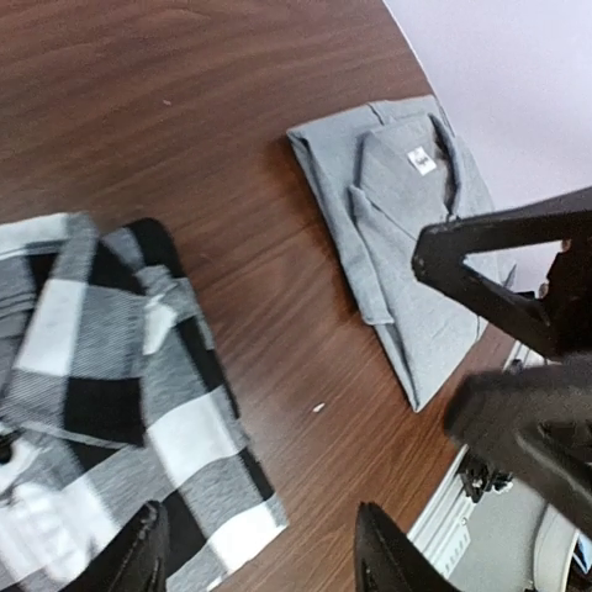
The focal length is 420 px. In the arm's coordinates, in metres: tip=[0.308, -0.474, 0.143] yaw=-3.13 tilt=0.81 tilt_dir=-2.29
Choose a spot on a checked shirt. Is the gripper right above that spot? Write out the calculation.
Checked shirt: at (37, 370)
Where the gripper would land: (140, 455)
Offset right in the image: about -0.045 m
Offset up in the image: about 0.036 m
Image right, in the arm's axes = (cos(yaw), sin(yaw)) = (cos(-3.13), sin(-3.13)) = (-1.000, -0.012)
Image up, in the arm's axes = (-sin(yaw), cos(yaw)) = (0.012, -1.000)
Move = offset right * image right + offset up * image up = -0.045 * (-1.000, -0.012) + 0.036 * (0.012, -1.000) = (0.045, -0.035) m
New position = tip + move = (0.308, -0.474) + (0.045, -0.035) = (0.353, -0.509) m
Length of the move = sqrt(0.045^2 + (-0.035)^2) = 0.057 m
Lined up (within 0.02 m)? 0.057 >= 0.02, so no
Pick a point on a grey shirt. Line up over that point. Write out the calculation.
Grey shirt: at (407, 210)
Where the gripper would land: (140, 455)
Offset right in the image: about 0.198 m
Offset up in the image: about 0.157 m
Image right, in the arm's axes = (cos(yaw), sin(yaw)) = (cos(-3.13), sin(-3.13)) = (-1.000, -0.012)
Image up, in the arm's axes = (-sin(yaw), cos(yaw)) = (0.012, -1.000)
Move = offset right * image right + offset up * image up = 0.198 * (-1.000, -0.012) + 0.157 * (0.012, -1.000) = (-0.196, -0.159) m
New position = tip + move = (0.308, -0.474) + (-0.196, -0.159) = (0.112, -0.633) m
Length of the move = sqrt((-0.196)^2 + (-0.159)^2) = 0.252 m
Already lined up (within 0.02 m)? 0.252 >= 0.02, so no
